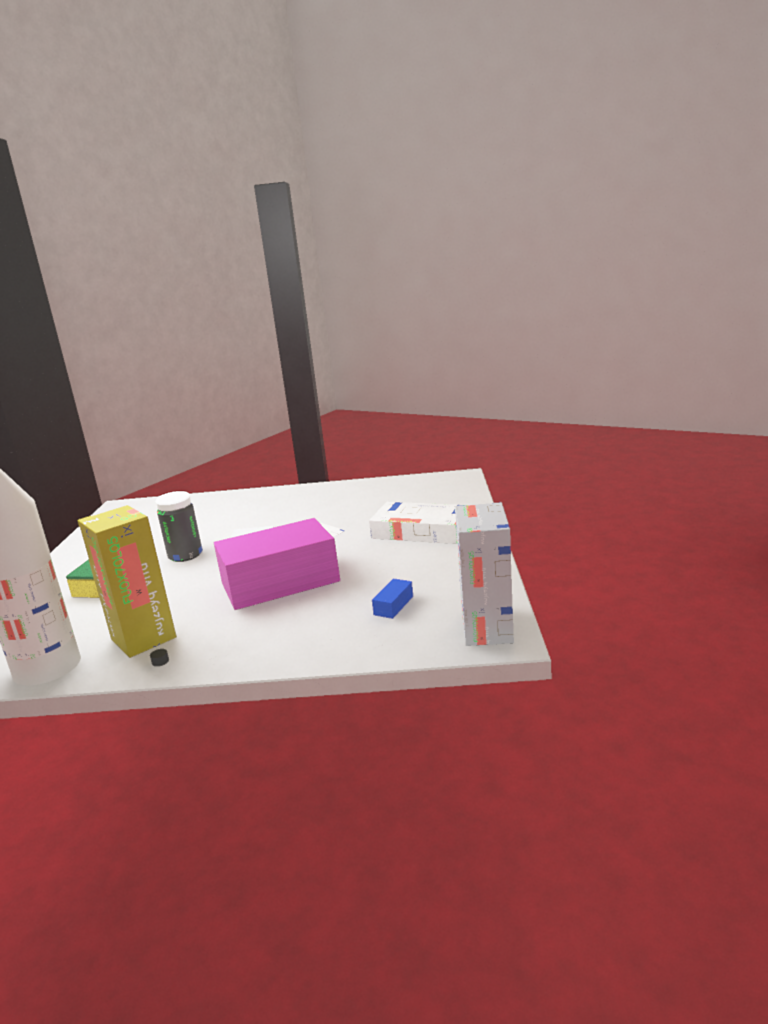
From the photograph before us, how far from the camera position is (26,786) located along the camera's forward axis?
1.652m

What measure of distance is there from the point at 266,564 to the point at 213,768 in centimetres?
81.6

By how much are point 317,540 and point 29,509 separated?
15.88 inches

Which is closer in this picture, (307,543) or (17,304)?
(307,543)

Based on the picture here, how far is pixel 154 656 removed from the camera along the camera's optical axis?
0.938 metres

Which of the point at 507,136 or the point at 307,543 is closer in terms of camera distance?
the point at 307,543

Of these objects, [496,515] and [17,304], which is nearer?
[496,515]

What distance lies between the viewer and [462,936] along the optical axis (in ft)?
3.927

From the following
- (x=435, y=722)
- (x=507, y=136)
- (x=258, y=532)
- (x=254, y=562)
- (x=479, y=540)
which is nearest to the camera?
(x=479, y=540)

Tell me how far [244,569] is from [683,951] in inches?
36.93

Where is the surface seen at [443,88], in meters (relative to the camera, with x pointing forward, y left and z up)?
(3.788, -0.321, 2.286)

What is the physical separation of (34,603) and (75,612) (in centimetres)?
22.3

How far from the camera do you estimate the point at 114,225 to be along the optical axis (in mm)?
3387

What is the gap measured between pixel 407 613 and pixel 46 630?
482 mm

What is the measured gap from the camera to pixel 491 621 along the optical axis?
89.7cm

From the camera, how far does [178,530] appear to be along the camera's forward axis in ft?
4.018

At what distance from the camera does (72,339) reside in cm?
328.4

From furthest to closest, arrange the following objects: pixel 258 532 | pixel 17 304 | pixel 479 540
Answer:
pixel 17 304 → pixel 258 532 → pixel 479 540

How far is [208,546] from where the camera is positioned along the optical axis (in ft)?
4.287

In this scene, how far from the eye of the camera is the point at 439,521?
121.5 cm

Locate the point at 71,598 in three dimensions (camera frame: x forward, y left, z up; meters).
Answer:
(1.158, 0.516, -0.143)

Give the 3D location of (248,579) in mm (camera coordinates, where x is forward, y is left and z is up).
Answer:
(1057, 204, -102)

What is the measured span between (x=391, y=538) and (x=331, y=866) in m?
0.657
